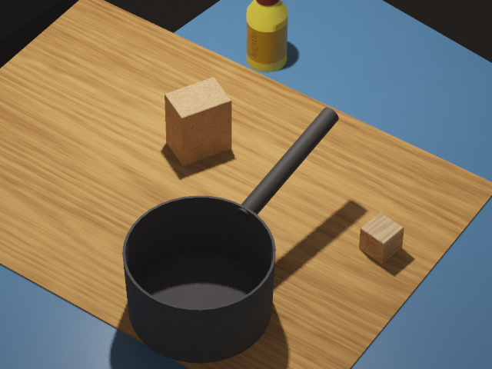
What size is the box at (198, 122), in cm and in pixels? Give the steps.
Actual size: about 9.4 cm
Endpoints: (186, 86), (210, 155)
Size in the image = sqrt((210 - 186)^2 + (155 - 86)^2) = 73 px
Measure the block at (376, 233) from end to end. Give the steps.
Actual size: about 5.2 cm
Endpoints: (363, 225), (398, 249)
Size in the image = sqrt((398 - 363)^2 + (249 - 225)^2) = 42 px
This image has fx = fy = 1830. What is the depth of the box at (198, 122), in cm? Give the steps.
Depth = focal length * actual size / size in the image = 1830 * 9.4 / 73 = 235.6 cm
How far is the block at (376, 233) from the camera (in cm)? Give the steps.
Depth = focal length * actual size / size in the image = 1830 * 5.2 / 42 = 226.6 cm
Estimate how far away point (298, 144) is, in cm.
211.5
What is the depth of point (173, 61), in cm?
238.0
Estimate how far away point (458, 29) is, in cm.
380.0
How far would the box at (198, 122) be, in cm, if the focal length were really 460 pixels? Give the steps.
Depth = focal length * actual size / size in the image = 460 * 9.4 / 73 = 59.2 cm
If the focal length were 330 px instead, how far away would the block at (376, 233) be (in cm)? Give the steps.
Depth = focal length * actual size / size in the image = 330 * 5.2 / 42 = 40.9 cm
